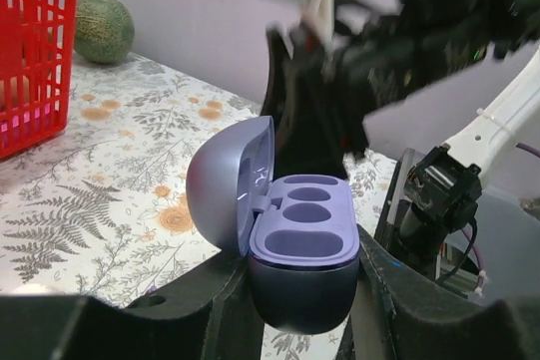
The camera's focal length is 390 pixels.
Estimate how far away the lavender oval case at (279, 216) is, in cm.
9.8
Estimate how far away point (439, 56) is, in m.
0.267
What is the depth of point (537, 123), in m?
0.458
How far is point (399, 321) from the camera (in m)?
0.066
